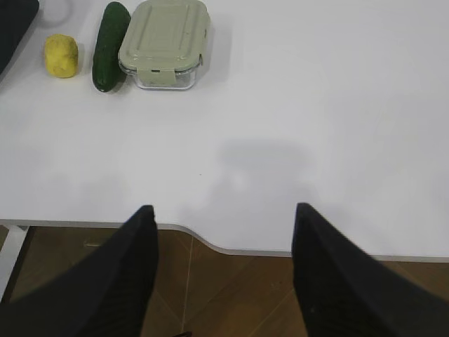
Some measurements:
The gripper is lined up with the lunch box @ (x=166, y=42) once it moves sixty-three millimetres to the left and twenty-three millimetres up.
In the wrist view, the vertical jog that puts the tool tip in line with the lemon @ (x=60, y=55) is four millimetres up.
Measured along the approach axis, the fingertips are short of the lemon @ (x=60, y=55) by three hundred seventy-six millimetres.
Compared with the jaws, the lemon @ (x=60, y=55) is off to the left.
